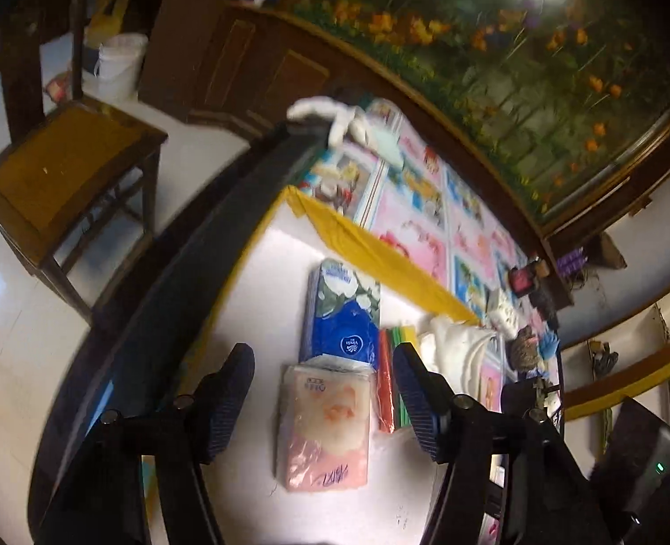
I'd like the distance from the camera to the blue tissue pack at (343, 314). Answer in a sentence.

Measured from the camera, the blue tissue pack at (343, 314) is 17.9 cm away.

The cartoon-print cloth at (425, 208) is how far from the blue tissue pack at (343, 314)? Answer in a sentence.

Going straight from the blue tissue pack at (343, 314) to the cartoon-print cloth at (425, 208) covers 28.0 cm.

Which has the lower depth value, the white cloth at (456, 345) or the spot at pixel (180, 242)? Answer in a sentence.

Of the white cloth at (456, 345) and the spot at pixel (180, 242), the camera is closer to the spot at pixel (180, 242).

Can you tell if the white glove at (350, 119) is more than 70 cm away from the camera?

no

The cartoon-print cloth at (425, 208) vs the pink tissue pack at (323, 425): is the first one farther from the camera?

yes

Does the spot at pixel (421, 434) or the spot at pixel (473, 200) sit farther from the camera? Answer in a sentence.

Ranking the spot at pixel (421, 434) and the spot at pixel (473, 200) by depth, the farther comes out as the spot at pixel (473, 200).

